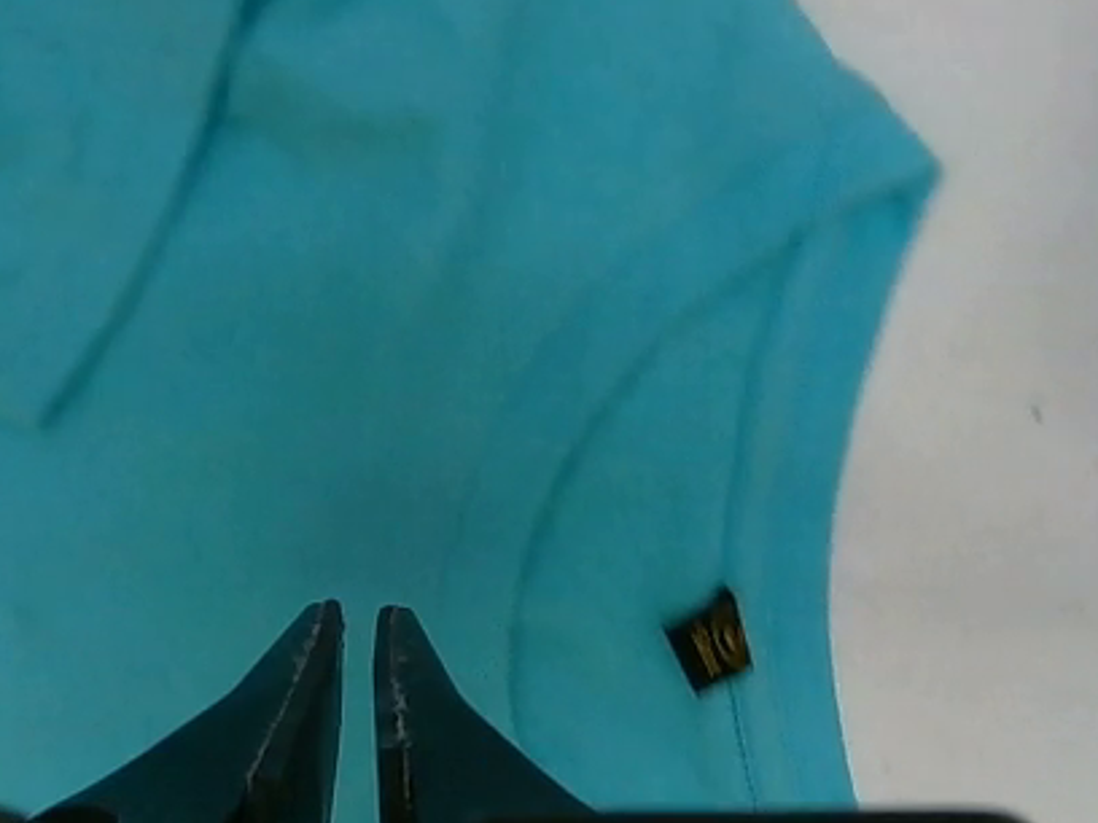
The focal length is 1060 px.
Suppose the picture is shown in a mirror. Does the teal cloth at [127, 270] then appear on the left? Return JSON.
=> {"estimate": "no"}
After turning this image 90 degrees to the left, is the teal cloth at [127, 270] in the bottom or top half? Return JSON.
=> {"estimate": "bottom"}
